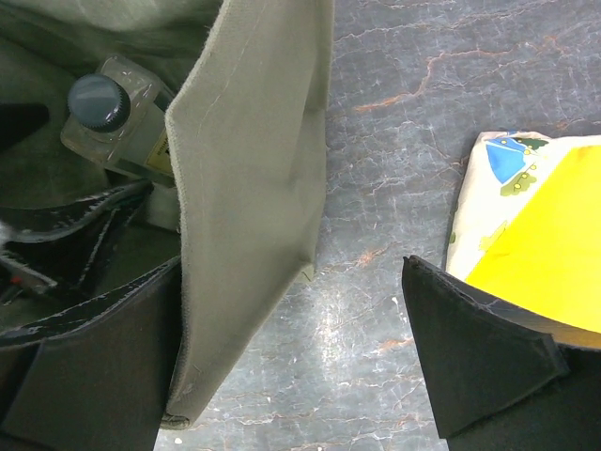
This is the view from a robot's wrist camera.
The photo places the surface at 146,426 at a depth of one hundred six millimetres.
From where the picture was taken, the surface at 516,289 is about three hundred sixty-six millimetres away.
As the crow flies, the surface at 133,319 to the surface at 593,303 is four hundred thirty-one millimetres.
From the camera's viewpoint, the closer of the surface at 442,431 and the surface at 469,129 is the surface at 442,431.
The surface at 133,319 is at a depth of ninety-seven millimetres.
